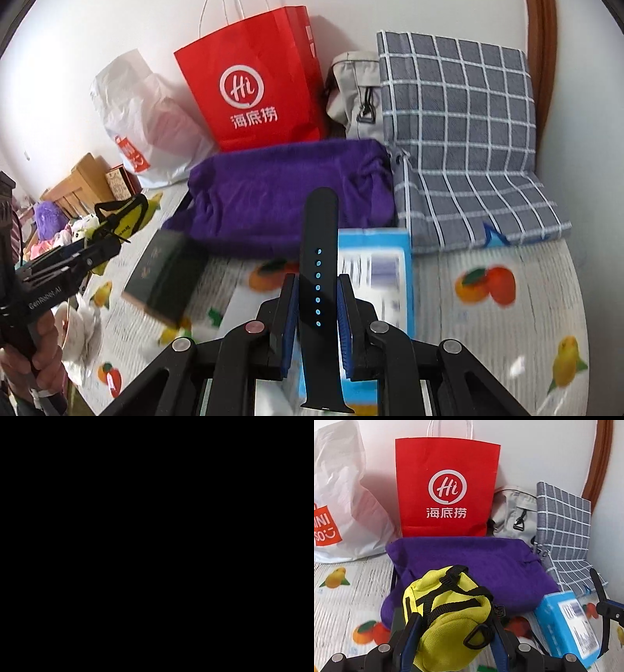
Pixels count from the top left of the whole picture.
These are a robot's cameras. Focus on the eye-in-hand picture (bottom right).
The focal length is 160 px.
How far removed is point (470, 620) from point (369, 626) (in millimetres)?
232

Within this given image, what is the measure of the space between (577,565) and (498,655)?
1.652 ft

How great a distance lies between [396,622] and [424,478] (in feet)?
0.946

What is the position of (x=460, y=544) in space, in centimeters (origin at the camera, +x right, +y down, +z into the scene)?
(-2.1, -0.3, 40.8)

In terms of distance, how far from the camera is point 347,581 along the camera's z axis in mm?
279

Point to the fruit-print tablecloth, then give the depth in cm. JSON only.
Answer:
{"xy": [331, 619], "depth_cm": 20.3}

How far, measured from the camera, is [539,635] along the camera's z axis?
25.7 cm

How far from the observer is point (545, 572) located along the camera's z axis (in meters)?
0.357

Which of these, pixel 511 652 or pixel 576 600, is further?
pixel 576 600

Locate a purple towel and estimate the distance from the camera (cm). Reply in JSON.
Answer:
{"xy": [500, 572], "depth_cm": 37.7}

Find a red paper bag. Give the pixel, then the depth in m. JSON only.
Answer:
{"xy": [445, 488], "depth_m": 0.352}

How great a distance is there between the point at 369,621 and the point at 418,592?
181 mm

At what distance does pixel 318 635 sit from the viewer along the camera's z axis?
0.552 ft

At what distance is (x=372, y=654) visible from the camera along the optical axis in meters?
0.055

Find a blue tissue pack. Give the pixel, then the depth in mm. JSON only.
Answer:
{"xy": [565, 627], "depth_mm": 215}

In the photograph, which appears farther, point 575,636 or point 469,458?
point 469,458

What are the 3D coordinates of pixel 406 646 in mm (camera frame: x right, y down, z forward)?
(-31, 50, 66)

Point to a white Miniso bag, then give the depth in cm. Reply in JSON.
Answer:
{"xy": [331, 496], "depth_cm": 20.9}

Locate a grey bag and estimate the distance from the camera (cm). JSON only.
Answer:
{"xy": [512, 515], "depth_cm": 45.1}

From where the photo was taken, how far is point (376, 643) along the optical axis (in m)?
0.196

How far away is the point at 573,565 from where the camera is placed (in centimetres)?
44.2

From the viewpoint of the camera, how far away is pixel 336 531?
24.9cm

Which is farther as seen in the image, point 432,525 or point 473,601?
point 432,525
